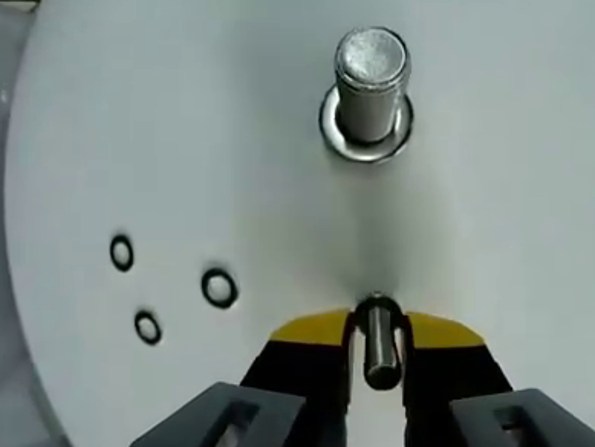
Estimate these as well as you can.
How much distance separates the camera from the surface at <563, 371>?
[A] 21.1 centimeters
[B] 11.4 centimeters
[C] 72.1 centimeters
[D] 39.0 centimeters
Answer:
B
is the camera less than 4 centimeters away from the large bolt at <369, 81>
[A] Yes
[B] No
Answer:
B
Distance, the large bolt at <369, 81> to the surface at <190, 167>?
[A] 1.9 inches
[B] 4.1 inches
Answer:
B
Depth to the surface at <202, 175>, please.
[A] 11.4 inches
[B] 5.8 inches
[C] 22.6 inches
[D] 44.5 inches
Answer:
B
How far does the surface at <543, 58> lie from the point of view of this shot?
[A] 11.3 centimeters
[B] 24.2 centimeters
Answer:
A
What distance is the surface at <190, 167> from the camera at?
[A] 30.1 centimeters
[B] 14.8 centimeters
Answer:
B
